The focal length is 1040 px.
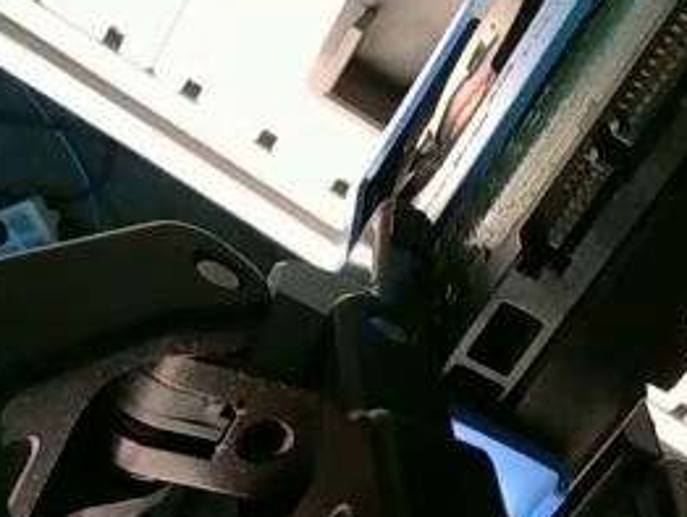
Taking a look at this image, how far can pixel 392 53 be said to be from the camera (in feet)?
1.479

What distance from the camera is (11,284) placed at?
0.097m

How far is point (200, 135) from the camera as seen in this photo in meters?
0.492

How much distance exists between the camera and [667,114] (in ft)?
0.379

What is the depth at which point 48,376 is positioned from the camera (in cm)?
9.0

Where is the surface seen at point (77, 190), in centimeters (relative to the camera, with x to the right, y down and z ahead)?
(-36.0, -8.9, 145.2)

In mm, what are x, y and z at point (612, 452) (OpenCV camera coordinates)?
(34, 25, 129)

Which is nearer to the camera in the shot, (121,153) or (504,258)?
(504,258)

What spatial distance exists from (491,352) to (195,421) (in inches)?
1.51

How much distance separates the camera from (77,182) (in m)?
1.447

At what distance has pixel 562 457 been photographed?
0.131m

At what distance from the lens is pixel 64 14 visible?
0.482m

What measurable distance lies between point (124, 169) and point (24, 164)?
13.9cm

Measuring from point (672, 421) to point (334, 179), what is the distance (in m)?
0.205

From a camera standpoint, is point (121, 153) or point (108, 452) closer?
point (108, 452)

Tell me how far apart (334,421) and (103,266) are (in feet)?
0.091

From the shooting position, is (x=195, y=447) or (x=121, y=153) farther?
(x=121, y=153)

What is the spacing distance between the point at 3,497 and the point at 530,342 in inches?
2.76

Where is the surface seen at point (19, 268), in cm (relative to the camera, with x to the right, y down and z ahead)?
(-3.0, 0.1, 9.9)

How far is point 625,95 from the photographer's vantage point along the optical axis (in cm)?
11.7
